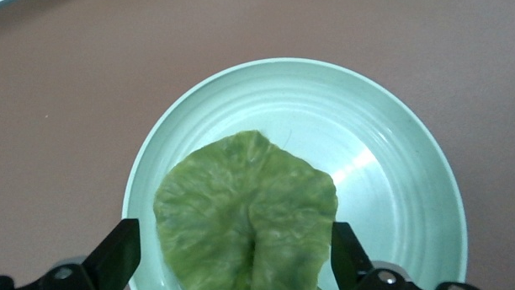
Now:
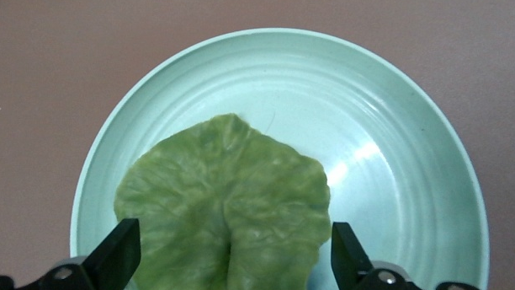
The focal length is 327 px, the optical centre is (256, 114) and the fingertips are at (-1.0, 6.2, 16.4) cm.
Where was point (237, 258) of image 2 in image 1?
[262, 254]
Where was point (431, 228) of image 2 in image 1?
[421, 233]
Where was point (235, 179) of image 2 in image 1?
[258, 187]
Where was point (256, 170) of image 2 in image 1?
[276, 181]
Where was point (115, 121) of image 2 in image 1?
[157, 134]
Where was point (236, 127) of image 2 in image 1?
[258, 142]
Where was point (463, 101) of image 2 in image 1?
[452, 127]
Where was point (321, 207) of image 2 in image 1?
[330, 214]
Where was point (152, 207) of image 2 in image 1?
[186, 209]
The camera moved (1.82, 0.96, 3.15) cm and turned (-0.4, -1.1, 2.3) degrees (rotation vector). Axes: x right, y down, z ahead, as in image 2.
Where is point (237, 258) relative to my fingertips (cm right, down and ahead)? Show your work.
Match in image 1: (262, 254)
Lens distortion: small
With the camera's turn undone = (262, 254) rotated by (0.4, 1.1, -2.3) degrees = (274, 251)
Parallax in x = 274 - 237 = 37 px
Pixels from centre = 274 - 256 = 18 px
Depth = (focal length * move right - pixels from centre * move ahead) / parallax = (327 * 1.82 - 18 * 3.15) / 37 = (595.14 - 56.7) / 37 = 538.44 / 37 = 14.6 cm
Right of the camera = (x - centre x) * depth / focal length = (237 - 256) * 14.6 / 327 = -0.8 cm
Down from the camera = (y - centre y) * depth / focal length = (258 - 114) * 14.6 / 327 = 6.4 cm
From the fingertips = (right, down, depth) - fingertips = (-0.8, 6.4, 14.6) - (-1.0, 6.2, 16.4) = (0.2, 0.2, -1.8) cm
Would the fingertips close on that exact spot? yes
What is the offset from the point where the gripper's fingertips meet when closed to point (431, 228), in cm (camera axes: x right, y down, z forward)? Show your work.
Match in image 1: (421, 233)
Lens distortion: small
With the camera's turn undone = (421, 233) rotated by (0.4, 1.1, -2.3) degrees = (433, 225)
Parallax in y = 225 - 228 = -3 px, too small to triangulate
Depth ≈ 16.3 cm
Right of the camera = (x - centre x) * depth / focal length = (431 - 256) * 16.3 / 327 = 8.7 cm
Down from the camera = (y - centre y) * depth / focal length = (228 - 114) * 16.3 / 327 = 5.7 cm
From the fingertips = (right, down, depth) - fingertips = (8.7, 5.7, 16.3) - (-1.0, 6.2, 16.4) = (9.7, -0.5, -0.1) cm
Would the fingertips close on that exact spot? no
